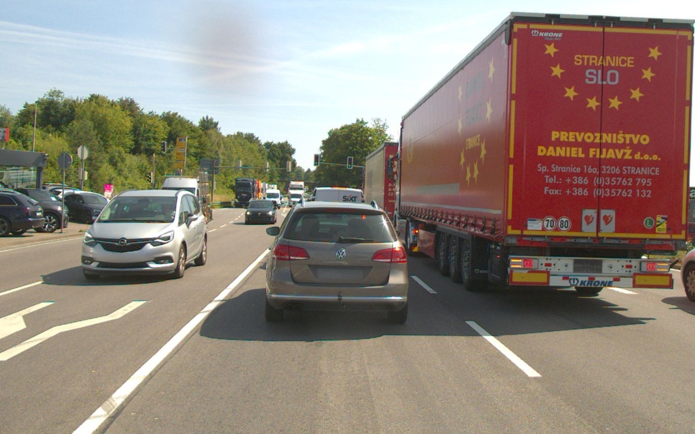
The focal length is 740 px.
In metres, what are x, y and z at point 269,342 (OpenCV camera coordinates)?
(-0.82, 1.26, 7.87)

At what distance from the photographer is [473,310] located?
410 inches

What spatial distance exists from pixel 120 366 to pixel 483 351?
3.53m

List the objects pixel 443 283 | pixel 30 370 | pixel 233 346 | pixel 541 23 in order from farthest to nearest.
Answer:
pixel 443 283, pixel 541 23, pixel 233 346, pixel 30 370

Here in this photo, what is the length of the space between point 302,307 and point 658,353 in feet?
12.9

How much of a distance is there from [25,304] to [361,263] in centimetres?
529

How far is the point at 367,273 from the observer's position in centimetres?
837

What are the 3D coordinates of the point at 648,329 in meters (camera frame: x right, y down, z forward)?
(3.75, 1.33, 9.20)

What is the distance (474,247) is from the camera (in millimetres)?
12541

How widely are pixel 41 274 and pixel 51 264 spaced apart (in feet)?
6.36

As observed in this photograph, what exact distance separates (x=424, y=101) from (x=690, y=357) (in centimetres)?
1189

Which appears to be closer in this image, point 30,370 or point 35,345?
point 30,370

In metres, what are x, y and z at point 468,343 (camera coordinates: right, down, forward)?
(1.29, 1.29, 7.96)

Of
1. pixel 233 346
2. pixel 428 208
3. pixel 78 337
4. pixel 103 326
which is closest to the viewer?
pixel 233 346

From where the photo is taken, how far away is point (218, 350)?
7404 mm

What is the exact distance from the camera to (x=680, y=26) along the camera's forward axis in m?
10.0

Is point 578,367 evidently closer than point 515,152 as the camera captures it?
Yes

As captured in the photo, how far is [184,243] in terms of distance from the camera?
14.5 meters

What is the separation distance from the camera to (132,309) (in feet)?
33.4

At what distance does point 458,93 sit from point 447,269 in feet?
12.1

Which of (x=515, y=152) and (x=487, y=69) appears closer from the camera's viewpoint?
(x=515, y=152)

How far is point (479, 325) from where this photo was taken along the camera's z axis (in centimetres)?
917

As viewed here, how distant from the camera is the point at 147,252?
13881 millimetres
